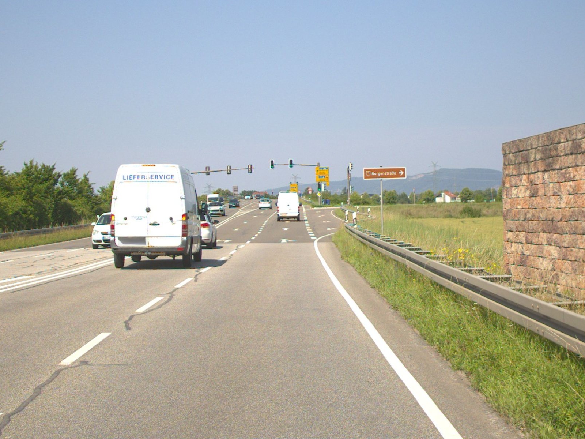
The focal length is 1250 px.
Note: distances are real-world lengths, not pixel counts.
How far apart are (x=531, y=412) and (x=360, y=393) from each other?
1730mm

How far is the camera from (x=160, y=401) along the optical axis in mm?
9935

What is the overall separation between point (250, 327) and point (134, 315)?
2.60 meters

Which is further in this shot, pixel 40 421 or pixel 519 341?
pixel 519 341

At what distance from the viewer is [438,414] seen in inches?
362

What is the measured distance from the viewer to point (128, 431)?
28.3 ft

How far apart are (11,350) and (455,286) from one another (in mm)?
5732

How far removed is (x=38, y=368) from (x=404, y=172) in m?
32.5

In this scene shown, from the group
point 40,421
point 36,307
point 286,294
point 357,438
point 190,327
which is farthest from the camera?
point 286,294

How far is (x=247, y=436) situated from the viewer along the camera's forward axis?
27.5 ft

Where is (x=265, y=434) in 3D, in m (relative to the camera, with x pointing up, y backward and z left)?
(-1.43, -8.40, 0.18)

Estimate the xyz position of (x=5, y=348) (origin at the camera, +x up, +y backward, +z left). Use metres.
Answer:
(-1.39, -13.62, 3.12)

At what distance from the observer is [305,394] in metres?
10.2

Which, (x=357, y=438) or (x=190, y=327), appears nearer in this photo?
(x=357, y=438)

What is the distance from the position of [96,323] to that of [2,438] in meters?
8.11

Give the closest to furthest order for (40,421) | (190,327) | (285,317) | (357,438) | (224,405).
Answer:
(357,438)
(40,421)
(224,405)
(190,327)
(285,317)

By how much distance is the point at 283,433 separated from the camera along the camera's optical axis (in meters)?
8.39

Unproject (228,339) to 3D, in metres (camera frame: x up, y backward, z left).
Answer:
(-1.38, -14.47, 0.74)

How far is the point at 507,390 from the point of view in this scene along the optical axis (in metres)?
9.74

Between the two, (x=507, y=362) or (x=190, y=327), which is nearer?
(x=507, y=362)

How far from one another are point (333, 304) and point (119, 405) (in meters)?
10.2

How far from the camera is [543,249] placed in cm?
1627

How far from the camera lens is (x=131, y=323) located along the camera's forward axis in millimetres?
16385
